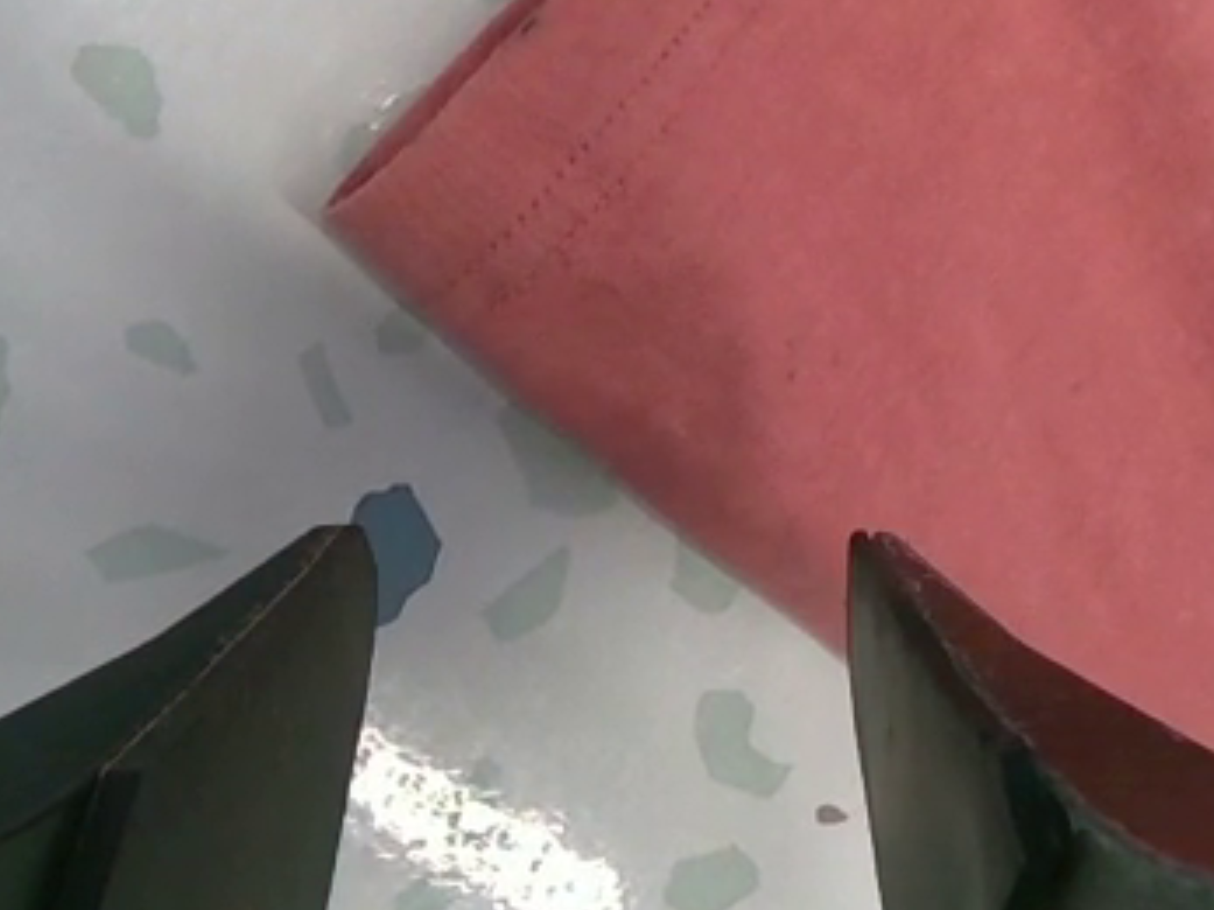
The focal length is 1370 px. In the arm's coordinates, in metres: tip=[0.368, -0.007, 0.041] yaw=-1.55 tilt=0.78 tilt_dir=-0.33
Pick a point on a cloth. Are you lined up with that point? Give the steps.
Cloth: pixel (1152, 148)
Spot straight below the gripper: (537, 497)
Gap right in the picture ≈ 0.092 m
Gap up in the picture ≈ 0.045 m
Picture right, in the arm's axes = (cos(yaw), sin(yaw)) = (cos(-1.55), sin(-1.55)) = (0.021, -1.000)
Picture up, in the arm's axes = (-sin(yaw), cos(yaw)) = (1.000, 0.021)
Move = gap right * picture right + gap up * picture up = 0.092 * (0.021, -1.000) + 0.045 * (1.000, 0.021) = (0.047, -0.091) m
Target = tip + move = (0.368, -0.007) + (0.047, -0.091) = (0.415, -0.098) m
Length of the move = sqrt(0.047^2 + (-0.091)^2) = 0.102 m
Lined up (within 0.02 m)? 0.102 >= 0.02, so no
